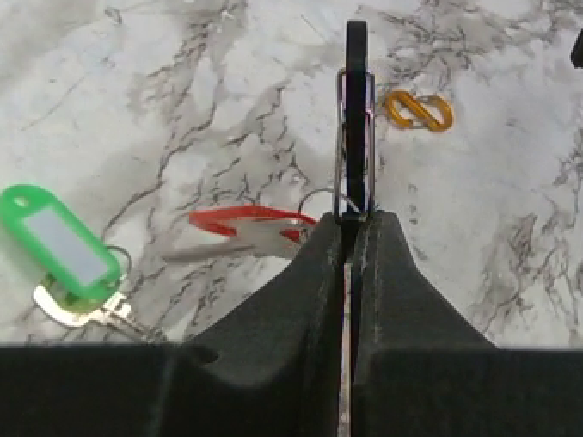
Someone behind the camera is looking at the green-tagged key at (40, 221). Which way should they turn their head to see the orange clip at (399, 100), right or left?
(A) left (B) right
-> (B)
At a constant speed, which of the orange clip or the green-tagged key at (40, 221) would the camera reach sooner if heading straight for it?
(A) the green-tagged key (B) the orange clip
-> (A)
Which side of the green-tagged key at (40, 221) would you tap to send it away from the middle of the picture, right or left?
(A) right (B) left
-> (A)
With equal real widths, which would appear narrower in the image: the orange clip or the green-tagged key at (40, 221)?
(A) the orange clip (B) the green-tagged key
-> (A)
